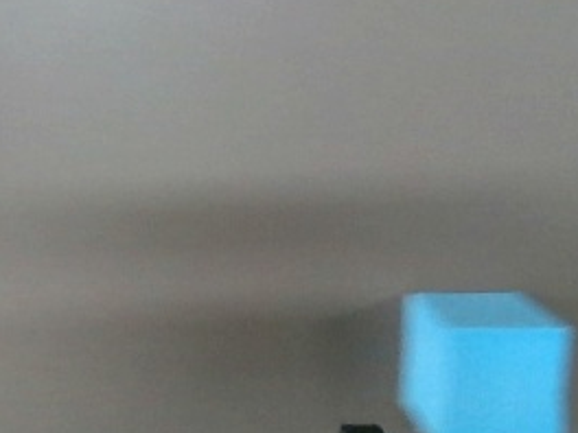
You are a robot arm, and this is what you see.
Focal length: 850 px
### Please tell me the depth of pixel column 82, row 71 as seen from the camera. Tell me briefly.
About 0.423 m from the camera.

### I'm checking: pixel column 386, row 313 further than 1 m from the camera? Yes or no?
No.

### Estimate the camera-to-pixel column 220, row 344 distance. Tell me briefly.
Looks like 0.464 m.

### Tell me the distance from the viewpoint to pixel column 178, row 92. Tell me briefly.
Depth: 0.433 m.

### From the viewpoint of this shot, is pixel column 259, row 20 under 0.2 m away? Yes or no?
No.

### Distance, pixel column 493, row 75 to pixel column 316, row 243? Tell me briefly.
Estimated: 0.126 m.

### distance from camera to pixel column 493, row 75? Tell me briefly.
Roughly 0.455 m.

